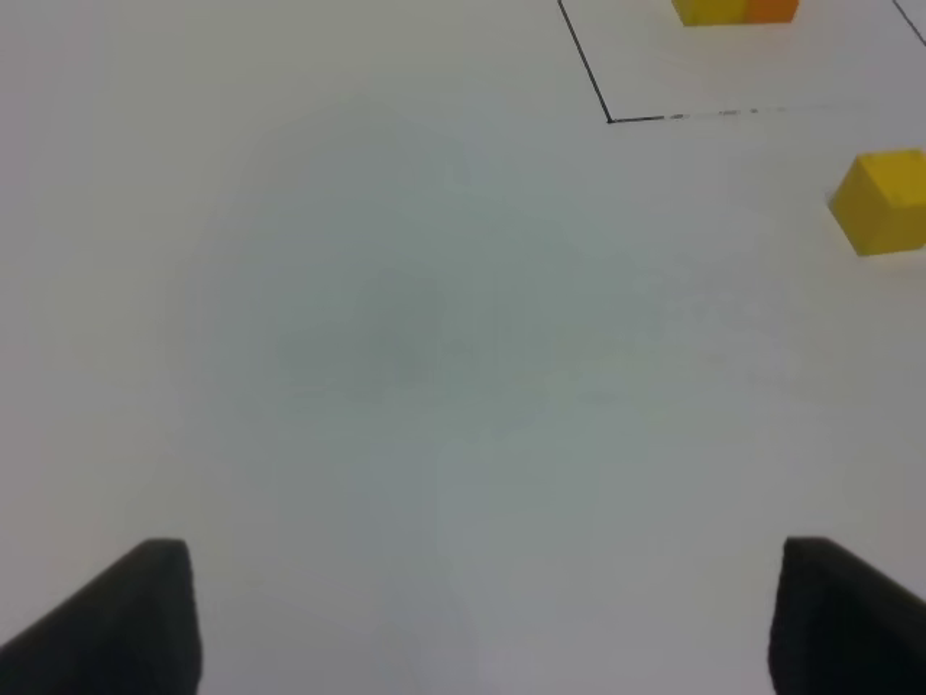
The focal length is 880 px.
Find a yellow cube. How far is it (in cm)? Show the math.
Position in the image: (878, 201)
Edge pixels: (878, 154), (878, 254)
Span in the image = 254 - 154 = 100 px
Actual span ≈ 5.0 cm
Depth = focal length · actual span / span in the image = 880 · 5.0 / 100 = 44.0 cm
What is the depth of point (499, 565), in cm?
35.0
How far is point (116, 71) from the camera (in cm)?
52.2
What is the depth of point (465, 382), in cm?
40.0
